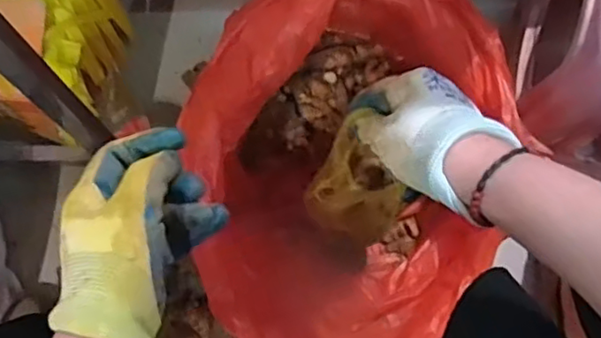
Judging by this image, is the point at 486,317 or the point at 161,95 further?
the point at 161,95

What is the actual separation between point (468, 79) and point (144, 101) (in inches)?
17.60

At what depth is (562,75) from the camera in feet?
2.265

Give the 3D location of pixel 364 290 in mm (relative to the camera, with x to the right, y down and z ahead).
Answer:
(75, 143, 729)

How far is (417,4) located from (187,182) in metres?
0.337

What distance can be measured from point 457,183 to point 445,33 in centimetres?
31.9

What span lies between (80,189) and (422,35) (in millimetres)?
396

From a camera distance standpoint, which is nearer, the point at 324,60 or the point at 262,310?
the point at 262,310

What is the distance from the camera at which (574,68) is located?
2.200ft

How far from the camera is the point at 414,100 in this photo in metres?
0.396

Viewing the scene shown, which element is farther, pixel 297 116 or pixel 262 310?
pixel 297 116

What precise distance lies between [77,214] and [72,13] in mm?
431

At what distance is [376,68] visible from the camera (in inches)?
31.49

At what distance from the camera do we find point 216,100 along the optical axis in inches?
22.78

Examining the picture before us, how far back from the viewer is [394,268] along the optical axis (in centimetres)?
75.3

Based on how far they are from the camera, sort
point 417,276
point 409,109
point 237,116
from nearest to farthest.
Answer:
point 409,109, point 237,116, point 417,276

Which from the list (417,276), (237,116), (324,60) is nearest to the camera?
(237,116)

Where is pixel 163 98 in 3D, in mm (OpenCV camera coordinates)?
(-192, -99, 854)

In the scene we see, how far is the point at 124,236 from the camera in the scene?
335mm

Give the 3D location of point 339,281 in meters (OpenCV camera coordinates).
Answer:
(0.046, 0.134, 0.736)

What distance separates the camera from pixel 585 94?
0.666 meters

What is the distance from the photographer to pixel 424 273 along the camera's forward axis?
0.722 meters

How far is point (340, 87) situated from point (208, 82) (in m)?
0.264
